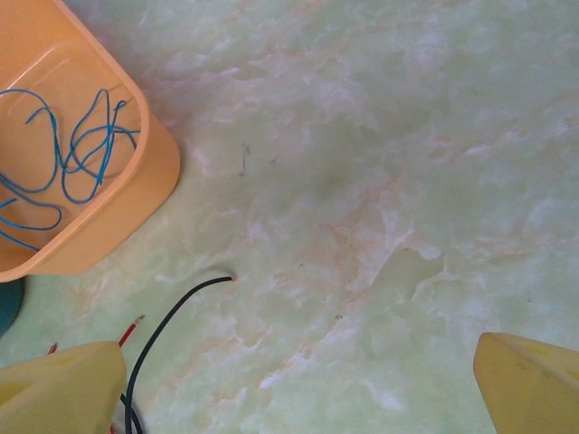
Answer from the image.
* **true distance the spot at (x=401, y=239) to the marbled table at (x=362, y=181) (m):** 0.05
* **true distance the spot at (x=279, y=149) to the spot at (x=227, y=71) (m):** 0.09
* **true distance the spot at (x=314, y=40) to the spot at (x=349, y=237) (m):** 0.17
